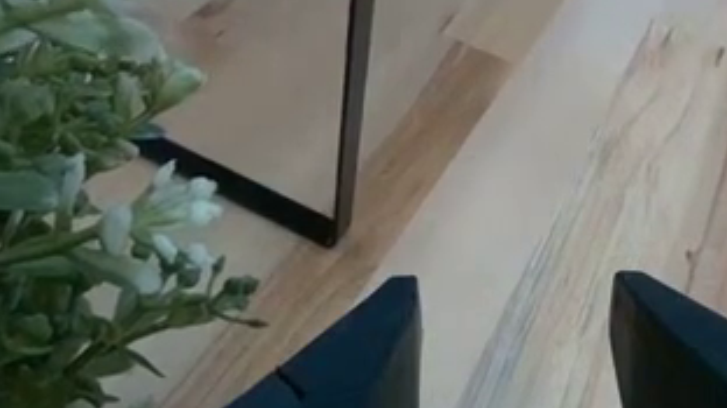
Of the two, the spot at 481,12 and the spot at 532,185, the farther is the spot at 481,12.
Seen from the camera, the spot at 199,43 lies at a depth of 32.1 centimetres.
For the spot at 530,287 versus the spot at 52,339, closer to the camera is the spot at 52,339.
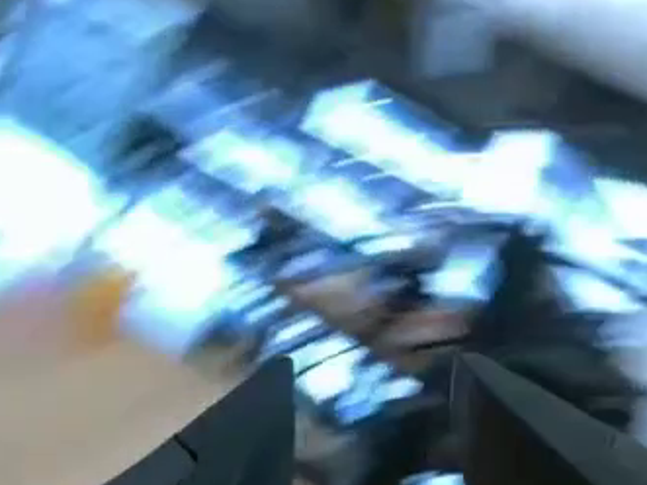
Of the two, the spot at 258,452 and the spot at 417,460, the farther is the spot at 417,460.
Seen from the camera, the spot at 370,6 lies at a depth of 254.4 centimetres.
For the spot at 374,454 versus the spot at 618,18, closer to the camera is the spot at 374,454.
